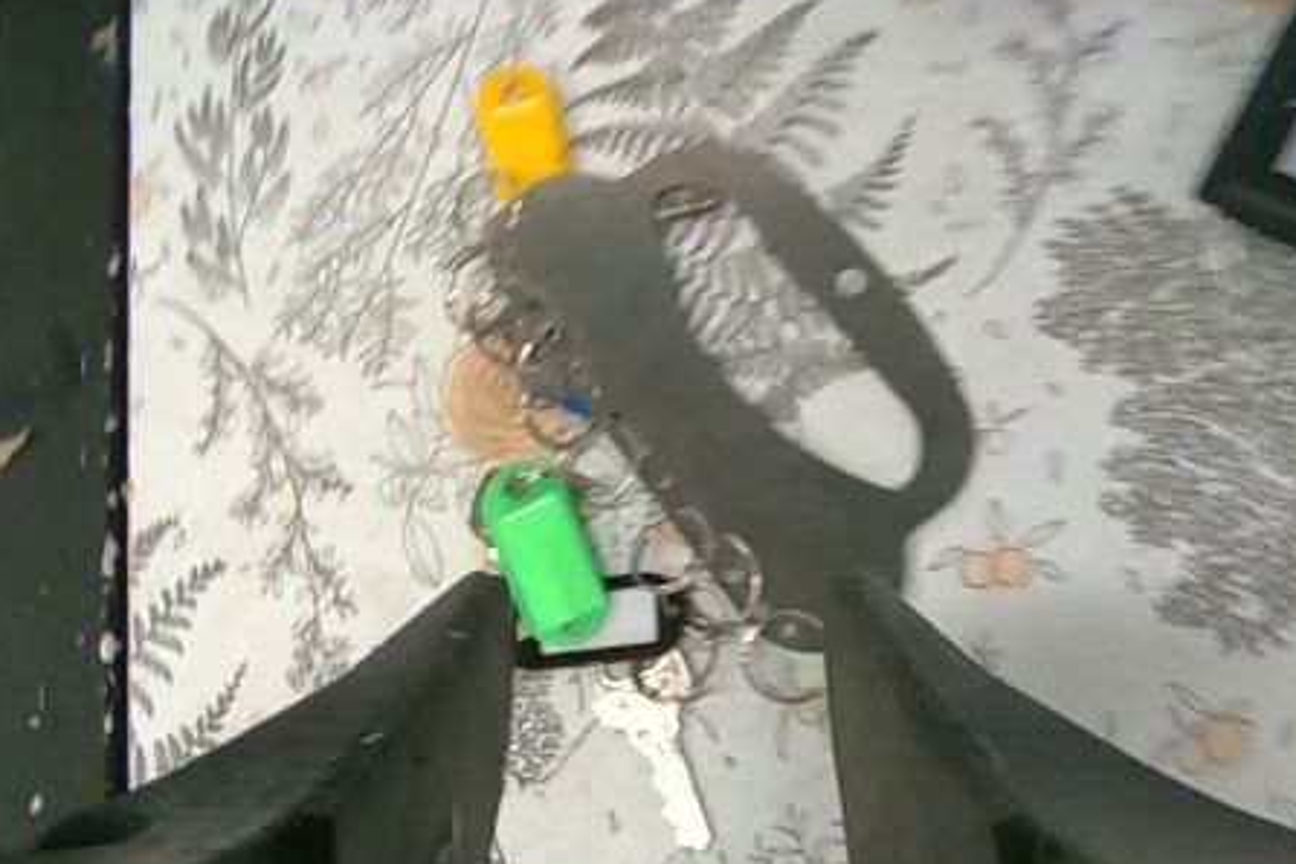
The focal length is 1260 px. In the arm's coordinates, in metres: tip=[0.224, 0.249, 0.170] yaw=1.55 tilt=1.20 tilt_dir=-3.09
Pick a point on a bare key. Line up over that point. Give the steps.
Bare key: pixel (639, 714)
Going straight down, the gripper lands at: (792, 733)
Gap right in the picture ≈ -0.037 m
Gap up in the picture ≈ 0.005 m
Picture right, in the arm's axes = (cos(yaw), sin(yaw)) = (cos(1.55), sin(1.55)) = (0.021, 1.000)
Picture up, in the arm's axes = (-sin(yaw), cos(yaw)) = (-1.000, 0.021)
Move = gap right × picture right + gap up × picture up = -0.037 × (0.021, 1.000) + 0.005 × (-1.000, 0.021) = (-0.006, -0.037) m
New position = tip + move = (0.224, 0.249) + (-0.006, -0.037) = (0.218, 0.212) m
Length of the move = √((-0.006)² + (-0.037)²) = 0.037 m
Lined up before the move (within 0.02 m)? 0.037 ≥ 0.02, so no
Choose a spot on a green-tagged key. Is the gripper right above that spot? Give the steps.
Green-tagged key: pixel (537, 534)
Going straight down, the gripper lands at: (792, 733)
Gap right in the picture ≈ -0.060 m
Gap up in the picture ≈ 0.048 m
Picture right, in the arm's axes = (cos(yaw), sin(yaw)) = (cos(1.55), sin(1.55)) = (0.021, 1.000)
Picture up, in the arm's axes = (-sin(yaw), cos(yaw)) = (-1.000, 0.021)
Move = gap right × picture right + gap up × picture up = -0.060 × (0.021, 1.000) + 0.048 × (-1.000, 0.021) = (-0.049, -0.059) m
New position = tip + move = (0.224, 0.249) + (-0.049, -0.059) = (0.175, 0.190) m
Length of the move = √((-0.049)² + (-0.059)²) = 0.077 m
Lined up (within 0.02 m)? 0.077 ≥ 0.02, so no
